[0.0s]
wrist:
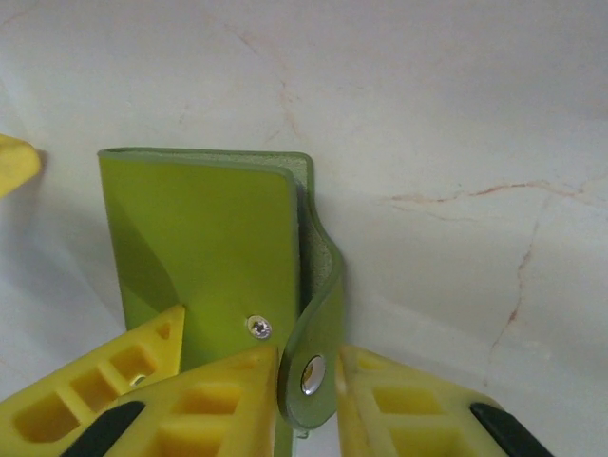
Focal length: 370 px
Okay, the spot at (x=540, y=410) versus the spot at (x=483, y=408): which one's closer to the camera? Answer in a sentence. When the spot at (x=540, y=410) and the spot at (x=483, y=408) are compared by distance to the camera, the closer is the spot at (x=483, y=408).
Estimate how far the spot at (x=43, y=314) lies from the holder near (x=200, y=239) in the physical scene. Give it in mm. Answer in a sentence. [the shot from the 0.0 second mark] A straight line from the holder near (x=200, y=239) to the spot at (x=43, y=314) would be 142 mm long.
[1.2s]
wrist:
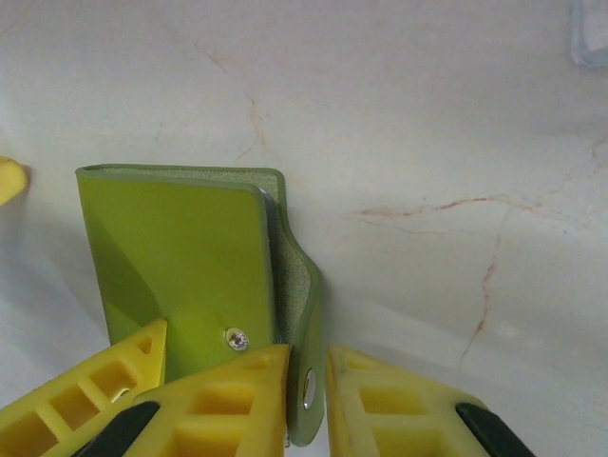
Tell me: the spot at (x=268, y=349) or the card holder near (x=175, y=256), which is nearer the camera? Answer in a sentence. Between the spot at (x=268, y=349) and the card holder near (x=175, y=256), the one more in the foreground is the spot at (x=268, y=349).
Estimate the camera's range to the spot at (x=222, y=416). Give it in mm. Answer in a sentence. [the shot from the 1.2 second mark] From where the picture was taken, the spot at (x=222, y=416) is about 61 mm away.
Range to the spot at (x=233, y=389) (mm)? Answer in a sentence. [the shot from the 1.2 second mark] The distance between the lens and the spot at (x=233, y=389) is 72 mm.
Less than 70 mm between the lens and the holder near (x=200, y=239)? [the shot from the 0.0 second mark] No.
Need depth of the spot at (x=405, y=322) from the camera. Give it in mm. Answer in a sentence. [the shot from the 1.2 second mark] Relative to the camera, the spot at (x=405, y=322) sits at a depth of 109 mm.
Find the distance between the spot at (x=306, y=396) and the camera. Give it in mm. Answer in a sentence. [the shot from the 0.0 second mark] Along the camera's viewing axis, the spot at (x=306, y=396) is 98 mm out.
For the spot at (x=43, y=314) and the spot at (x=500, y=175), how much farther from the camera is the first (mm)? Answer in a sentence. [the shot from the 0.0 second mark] From the viewpoint, the spot at (x=43, y=314) is farther than the spot at (x=500, y=175) by approximately 107 mm.
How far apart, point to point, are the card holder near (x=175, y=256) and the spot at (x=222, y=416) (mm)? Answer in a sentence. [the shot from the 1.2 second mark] The card holder near (x=175, y=256) and the spot at (x=222, y=416) sit about 65 mm from each other.
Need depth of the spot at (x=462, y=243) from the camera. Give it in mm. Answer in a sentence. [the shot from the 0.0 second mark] From the lens, the spot at (x=462, y=243) is about 99 mm away.
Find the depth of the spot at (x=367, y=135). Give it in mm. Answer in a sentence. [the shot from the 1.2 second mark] The camera is separated from the spot at (x=367, y=135) by 99 mm.
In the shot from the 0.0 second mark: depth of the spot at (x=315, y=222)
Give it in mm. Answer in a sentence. The distance from the camera to the spot at (x=315, y=222) is 113 mm.
